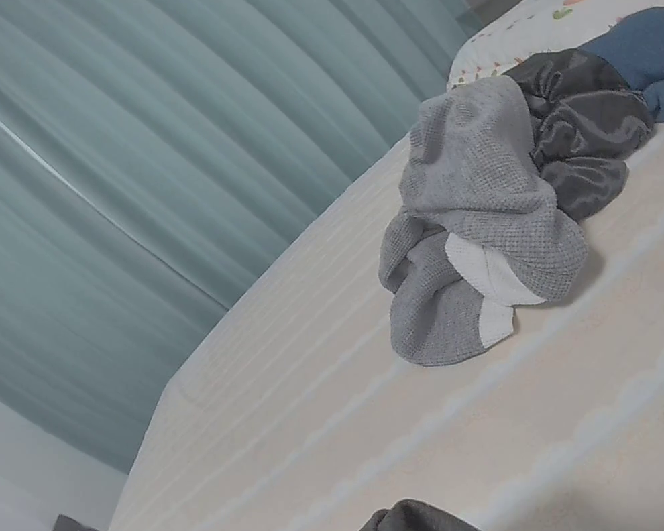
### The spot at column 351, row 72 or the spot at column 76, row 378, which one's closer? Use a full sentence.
Looking at the spot at column 76, row 378 and the spot at column 351, row 72, the camera sits closer to the spot at column 351, row 72.

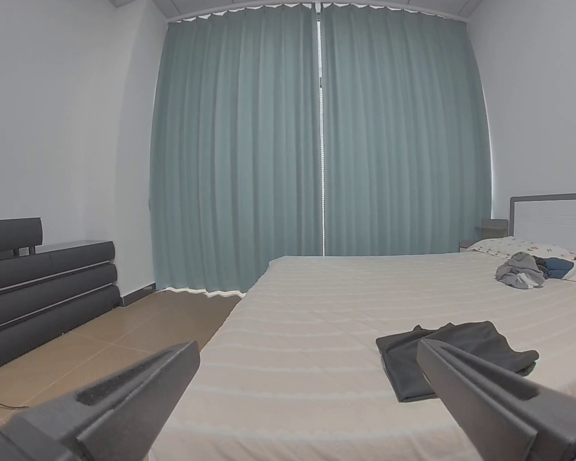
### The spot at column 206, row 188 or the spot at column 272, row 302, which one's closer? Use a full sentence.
Looking at the spot at column 272, row 302 and the spot at column 206, row 188, the camera sits closer to the spot at column 272, row 302.

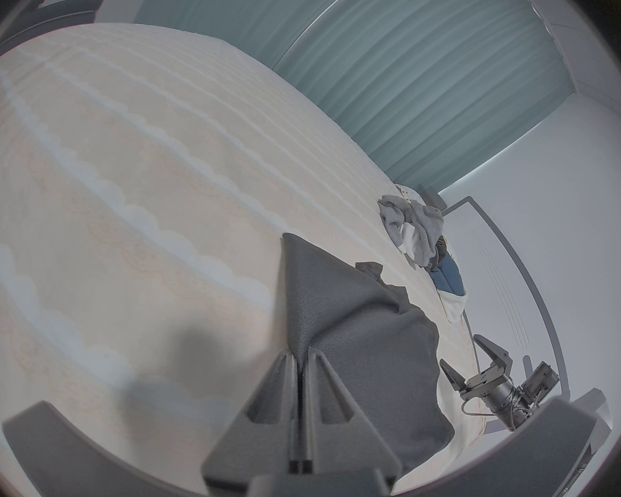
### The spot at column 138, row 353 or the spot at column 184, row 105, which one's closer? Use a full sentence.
Looking at the spot at column 184, row 105 and the spot at column 138, row 353, the camera sits closer to the spot at column 138, row 353.

